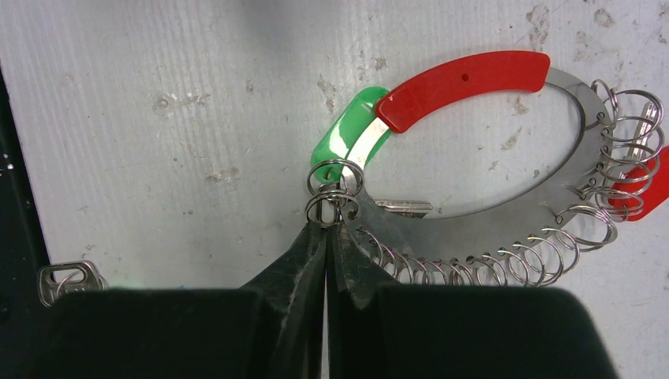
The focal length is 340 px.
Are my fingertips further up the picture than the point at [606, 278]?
yes
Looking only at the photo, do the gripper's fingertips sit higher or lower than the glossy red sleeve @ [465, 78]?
lower
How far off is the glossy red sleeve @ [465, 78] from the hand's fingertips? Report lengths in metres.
~0.090 m
